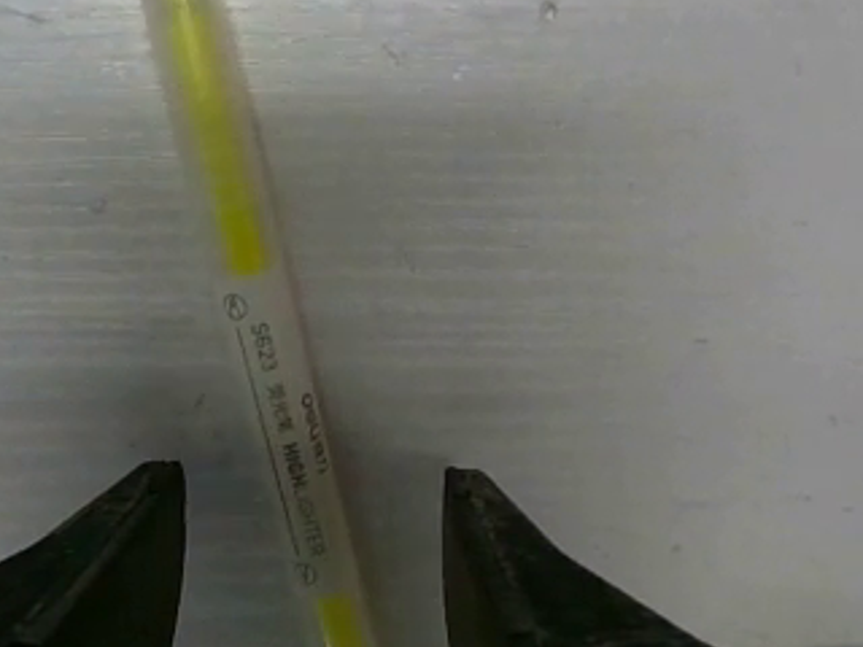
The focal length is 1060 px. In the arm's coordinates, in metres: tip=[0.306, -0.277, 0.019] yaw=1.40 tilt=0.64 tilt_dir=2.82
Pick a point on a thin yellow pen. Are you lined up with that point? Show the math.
Thin yellow pen: pixel (235, 241)
Spot straight below the gripper: (305, 476)
Offset right in the picture ≈ -0.009 m
Offset up in the picture ≈ 0.035 m
Picture right, in the arm's axes = (cos(yaw), sin(yaw)) = (cos(1.40), sin(1.40)) = (0.170, 0.985)
Picture up, in the arm's axes = (-sin(yaw), cos(yaw)) = (-0.985, 0.170)
Move = offset right · picture right + offset up · picture up = -0.009 · (0.170, 0.985) + 0.035 · (-0.985, 0.170) = (-0.036, -0.003) m
Target = tip + move = (0.306, -0.277) + (-0.036, -0.003) = (0.270, -0.280) m
Length of the move = √((-0.036)² + (-0.003)²) = 0.036 m
Lined up (within 0.02 m)? 0.036 ≥ 0.02, so no
